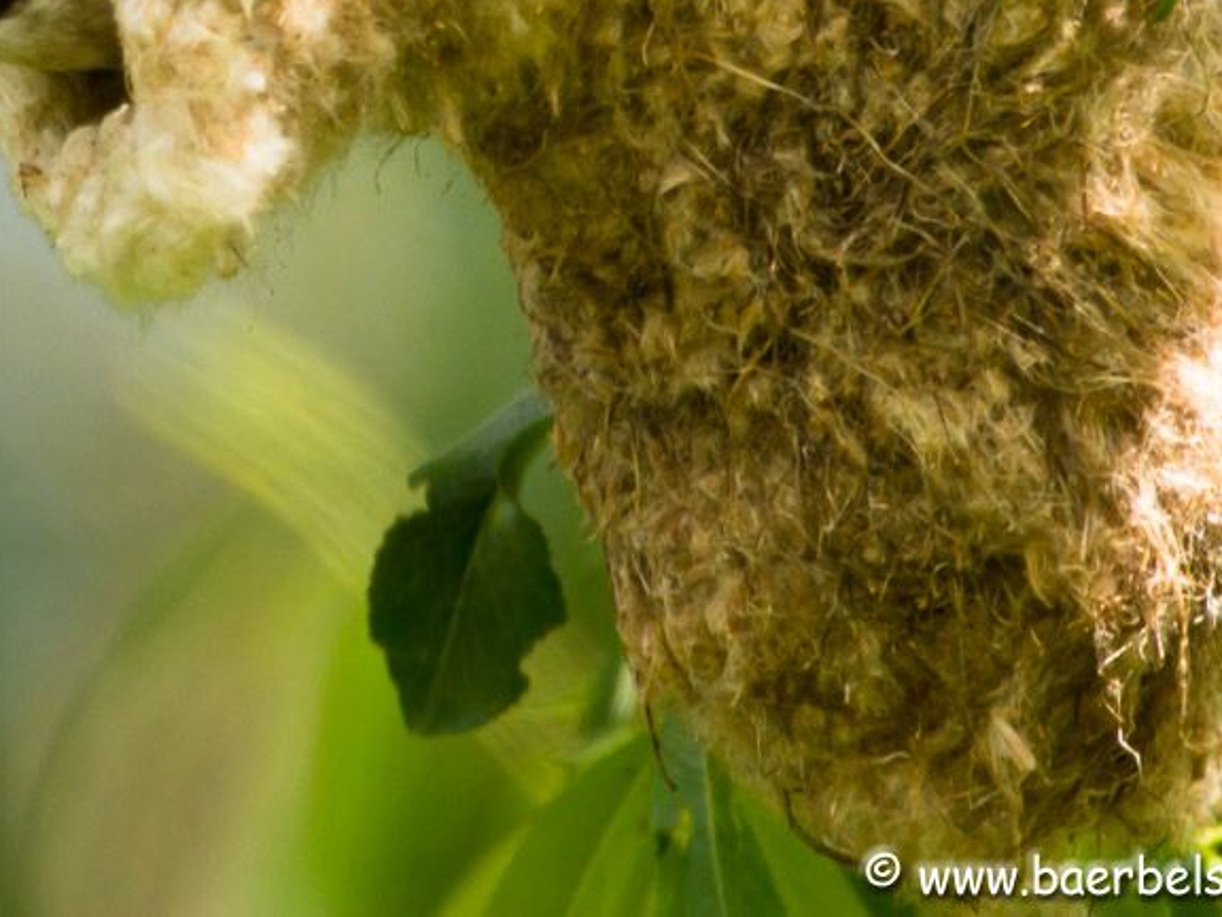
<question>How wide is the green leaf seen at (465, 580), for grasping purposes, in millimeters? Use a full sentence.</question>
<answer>To fit around the green leaf seen at (465, 580), the fingers should spread 28 mm.</answer>
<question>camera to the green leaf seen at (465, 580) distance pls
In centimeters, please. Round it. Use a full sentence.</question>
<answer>The depth of the green leaf seen at (465, 580) is 46 cm.</answer>
